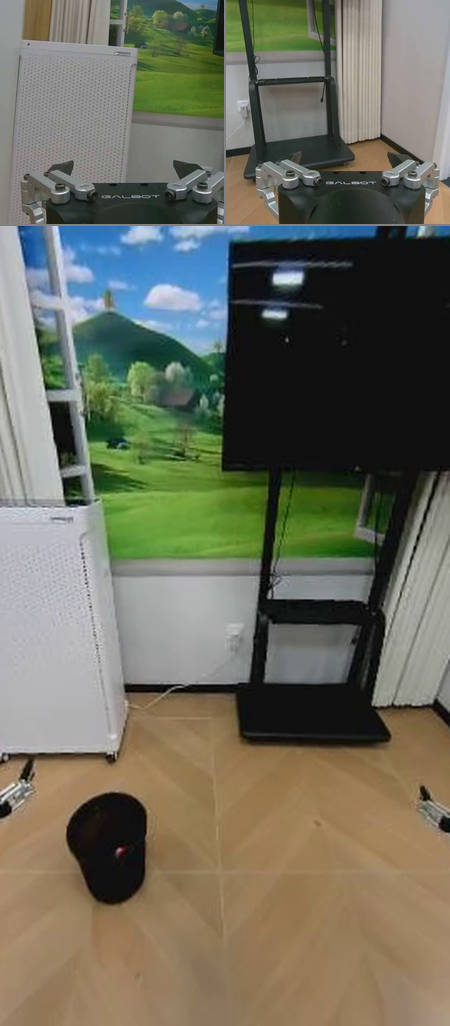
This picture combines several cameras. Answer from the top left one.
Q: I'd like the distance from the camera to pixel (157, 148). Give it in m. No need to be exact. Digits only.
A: 1.5
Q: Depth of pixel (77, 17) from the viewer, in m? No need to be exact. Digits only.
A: 1.4
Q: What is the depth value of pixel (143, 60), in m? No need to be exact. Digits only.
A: 1.5
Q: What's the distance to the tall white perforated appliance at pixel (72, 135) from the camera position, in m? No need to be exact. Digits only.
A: 1.0
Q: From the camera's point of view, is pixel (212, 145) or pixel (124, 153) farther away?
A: pixel (212, 145)
